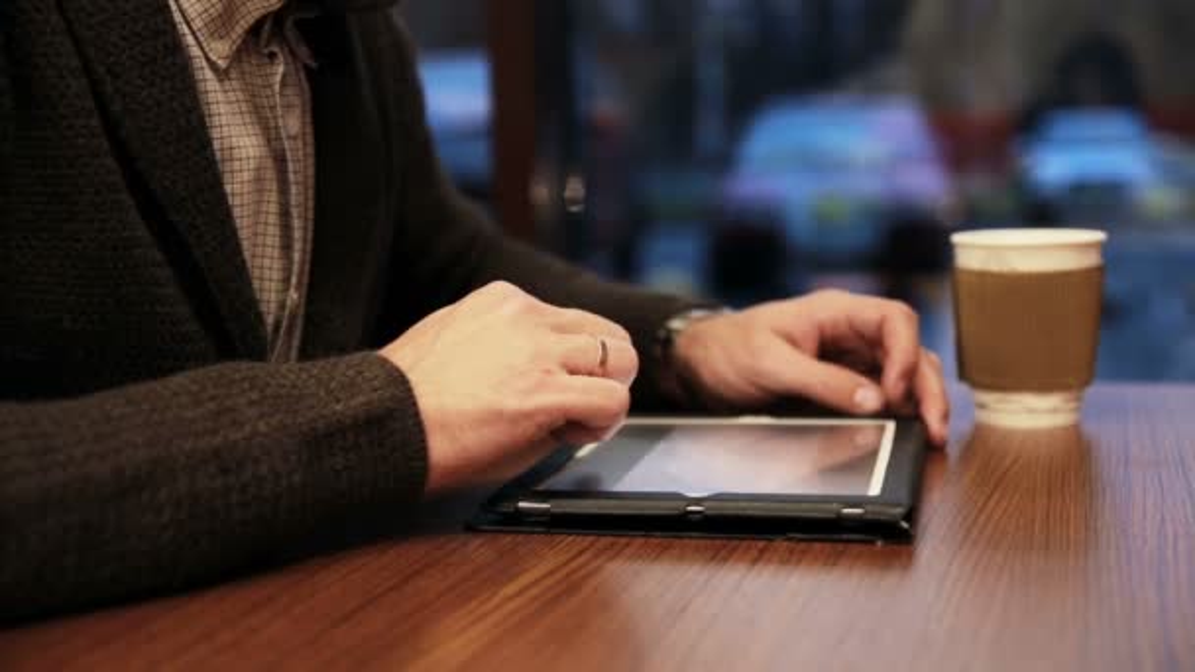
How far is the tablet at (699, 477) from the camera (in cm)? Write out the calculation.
Opposite edges: (499, 493), (919, 502)
Actual size ≈ 24.4 cm
Size in the image = sqrt((919 - 499)^2 + (502 - 493)^2) = 420 px
Focal length ≈ 1420 px
Distance from the camera = focal length * actual size / size in the image = 1420 * 24.4 / 420 = 82.5 cm
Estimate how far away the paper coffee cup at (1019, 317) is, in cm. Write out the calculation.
Opposite edges: (1029, 228), (1029, 429)
Actual size ≈ 14.8 cm
Size in the image = 429 - 228 = 201 px
Distance from the camera = focal length * actual size / size in the image = 1420 * 14.8 / 201 = 104.6 cm
